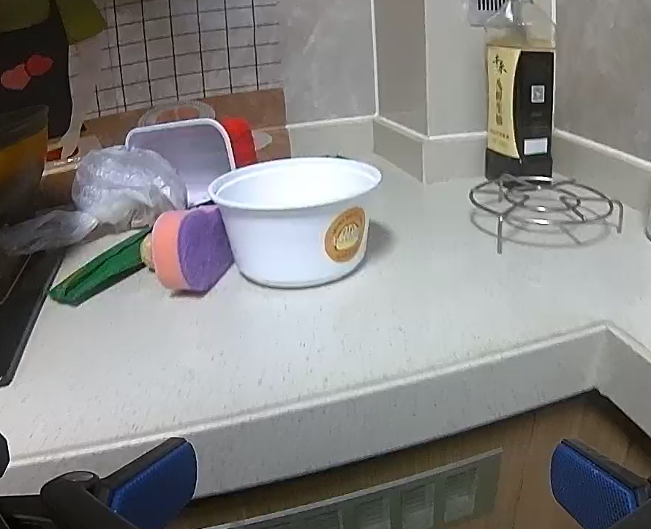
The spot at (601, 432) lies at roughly 369 mm from the camera.
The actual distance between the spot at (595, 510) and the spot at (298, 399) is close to 235 mm.
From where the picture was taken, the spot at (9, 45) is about 667 mm away.
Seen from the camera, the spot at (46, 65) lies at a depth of 697 mm.
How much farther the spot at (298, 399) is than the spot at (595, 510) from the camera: 221 mm.
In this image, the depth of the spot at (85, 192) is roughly 588 mm.
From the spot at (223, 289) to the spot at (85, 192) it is 254 mm.
